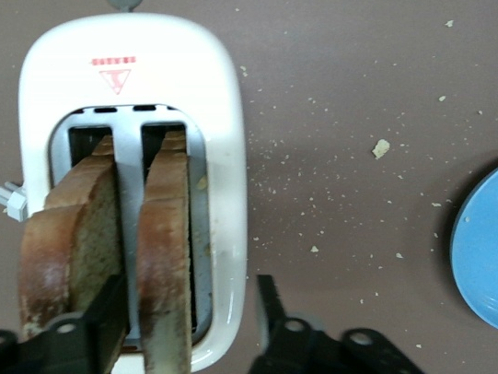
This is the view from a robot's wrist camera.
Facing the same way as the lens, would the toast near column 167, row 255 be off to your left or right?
Left
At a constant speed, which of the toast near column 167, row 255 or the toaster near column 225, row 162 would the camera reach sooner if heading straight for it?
The toast
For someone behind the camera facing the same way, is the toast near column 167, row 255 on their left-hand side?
Yes
